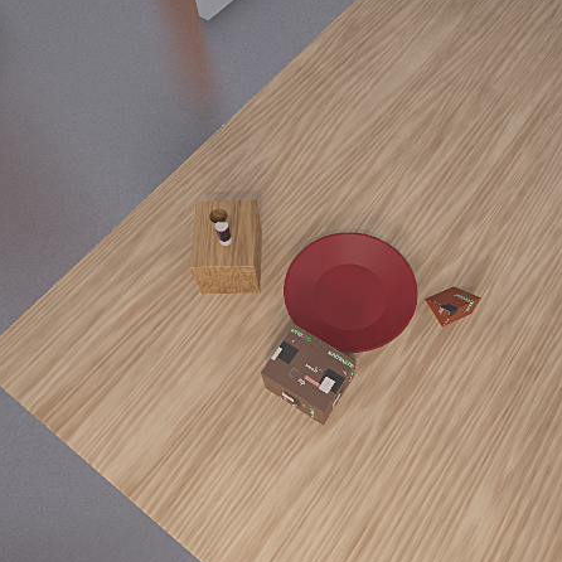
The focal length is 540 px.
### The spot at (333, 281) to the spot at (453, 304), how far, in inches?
5.7

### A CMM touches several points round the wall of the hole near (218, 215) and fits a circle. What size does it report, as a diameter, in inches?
0.8

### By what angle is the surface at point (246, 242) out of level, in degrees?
0

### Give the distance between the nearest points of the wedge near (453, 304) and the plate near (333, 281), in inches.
0.8

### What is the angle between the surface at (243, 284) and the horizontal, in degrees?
90

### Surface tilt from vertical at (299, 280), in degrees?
57

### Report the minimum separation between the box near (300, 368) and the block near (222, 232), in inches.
3.2

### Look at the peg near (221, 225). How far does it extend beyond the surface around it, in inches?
1.2

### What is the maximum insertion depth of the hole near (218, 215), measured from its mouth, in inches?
0.8

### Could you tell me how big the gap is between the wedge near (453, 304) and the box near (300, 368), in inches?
4.8

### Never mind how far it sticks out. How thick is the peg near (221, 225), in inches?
0.6

